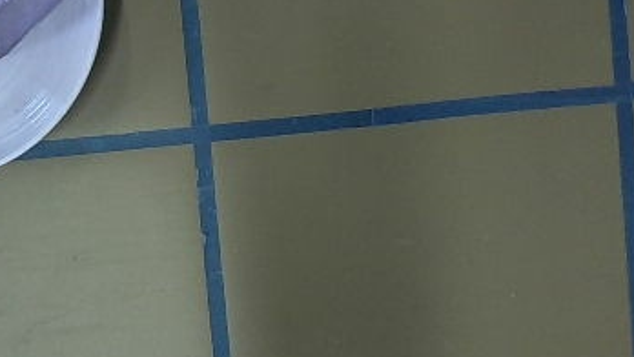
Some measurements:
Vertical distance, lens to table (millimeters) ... 477
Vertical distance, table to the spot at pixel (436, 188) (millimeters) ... 0
